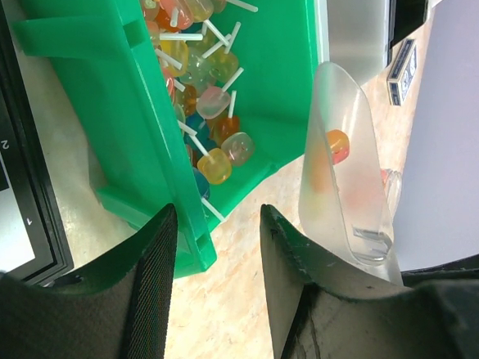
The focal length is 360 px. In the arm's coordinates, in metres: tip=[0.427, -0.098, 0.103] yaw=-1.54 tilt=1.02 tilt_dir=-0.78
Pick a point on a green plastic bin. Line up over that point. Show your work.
Green plastic bin: pixel (82, 30)
Spot straight below the gripper: (126, 184)
Error right in the picture ≈ -0.044 m
Error up in the picture ≈ 0.070 m
Picture right, in the arm's axes = (cos(yaw), sin(yaw)) = (cos(-1.54), sin(-1.54)) = (0.031, -1.000)
Picture up, in the arm's axes = (-sin(yaw), cos(yaw)) = (1.000, 0.031)
Move = error right * picture right + error up * picture up = -0.044 * (0.031, -1.000) + 0.070 * (1.000, 0.031) = (0.069, 0.046) m
Goal = tip + move = (0.427, -0.098) + (0.069, 0.046) = (0.496, -0.052) m
Distance to move = sqrt(0.069^2 + 0.046^2) = 0.083 m
Already lined up (within 0.02 m)? 0.083 >= 0.02, so no
